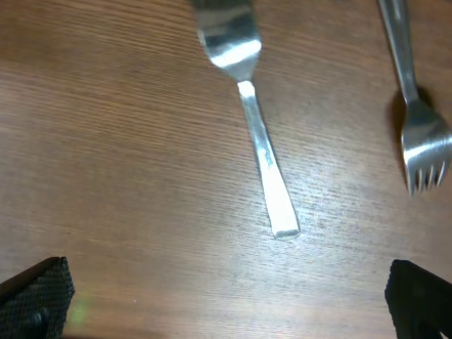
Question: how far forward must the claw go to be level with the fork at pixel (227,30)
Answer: 4.1 inches

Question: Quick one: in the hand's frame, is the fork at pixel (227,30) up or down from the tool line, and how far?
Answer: up 2.3 inches

